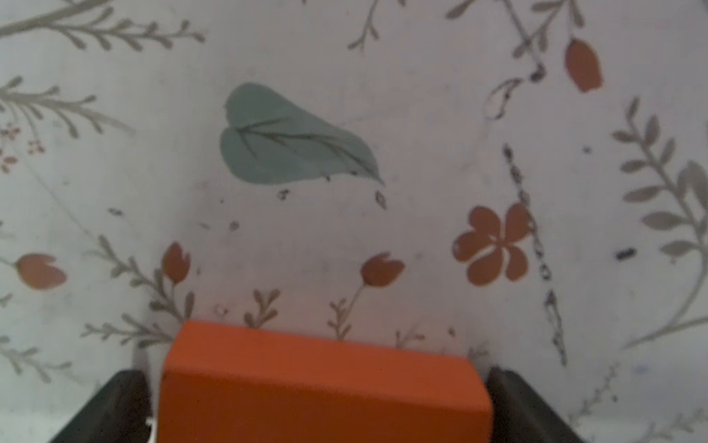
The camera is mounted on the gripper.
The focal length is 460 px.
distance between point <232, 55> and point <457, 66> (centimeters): 4.3
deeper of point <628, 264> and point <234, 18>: point <628, 264>
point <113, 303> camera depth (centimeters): 9.6
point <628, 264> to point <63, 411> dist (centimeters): 12.2
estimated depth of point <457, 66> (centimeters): 8.7
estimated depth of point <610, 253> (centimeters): 10.1
